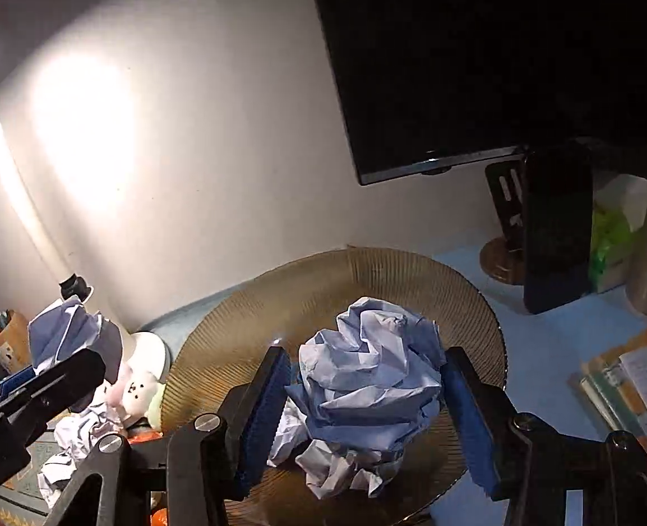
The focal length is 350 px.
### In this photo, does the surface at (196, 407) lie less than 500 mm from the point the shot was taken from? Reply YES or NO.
YES

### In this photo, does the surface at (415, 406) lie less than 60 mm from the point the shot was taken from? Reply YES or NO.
NO

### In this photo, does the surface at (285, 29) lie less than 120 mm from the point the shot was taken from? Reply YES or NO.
NO

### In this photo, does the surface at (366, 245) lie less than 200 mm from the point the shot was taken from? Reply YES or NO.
NO

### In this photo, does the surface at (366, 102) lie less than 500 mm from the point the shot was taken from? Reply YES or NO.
YES

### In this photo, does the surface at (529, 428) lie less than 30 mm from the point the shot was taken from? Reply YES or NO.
NO

